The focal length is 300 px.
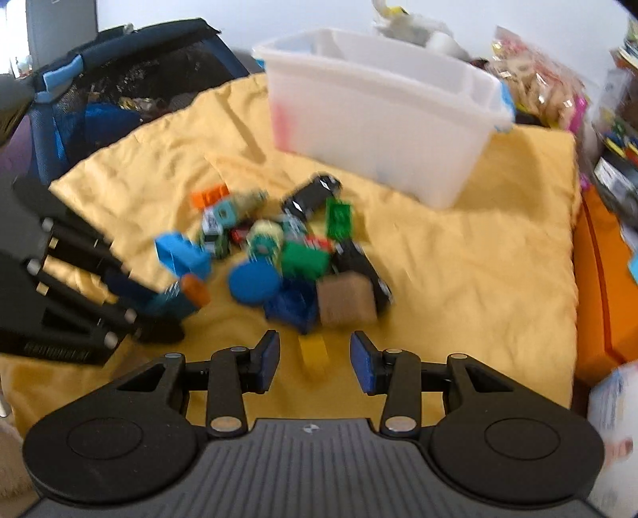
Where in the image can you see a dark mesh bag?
(120, 92)

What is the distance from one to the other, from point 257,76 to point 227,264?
0.411 meters

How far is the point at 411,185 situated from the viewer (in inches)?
11.93

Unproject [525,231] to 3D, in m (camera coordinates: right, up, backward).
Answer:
(0.250, 0.043, -0.290)

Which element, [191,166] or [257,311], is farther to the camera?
[191,166]

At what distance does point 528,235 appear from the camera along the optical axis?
285 mm

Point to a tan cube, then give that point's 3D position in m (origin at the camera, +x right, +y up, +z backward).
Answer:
[347, 299], at (0.019, -0.020, -0.185)

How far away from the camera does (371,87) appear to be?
22.9cm

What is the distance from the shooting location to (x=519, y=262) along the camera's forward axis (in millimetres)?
259

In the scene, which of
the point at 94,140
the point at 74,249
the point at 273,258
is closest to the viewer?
the point at 74,249

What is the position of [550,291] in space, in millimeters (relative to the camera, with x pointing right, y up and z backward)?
(236, -24, -230)

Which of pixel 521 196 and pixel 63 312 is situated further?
pixel 521 196

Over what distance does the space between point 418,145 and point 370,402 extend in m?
0.231

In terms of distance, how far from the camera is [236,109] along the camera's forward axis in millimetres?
398

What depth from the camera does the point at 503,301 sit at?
0.731ft

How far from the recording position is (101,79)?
353mm

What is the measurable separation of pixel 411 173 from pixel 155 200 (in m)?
0.268

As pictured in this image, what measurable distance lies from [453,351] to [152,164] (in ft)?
1.209

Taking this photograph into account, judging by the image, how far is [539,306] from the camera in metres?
0.219

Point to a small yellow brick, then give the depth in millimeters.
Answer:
(314, 351), 178 millimeters
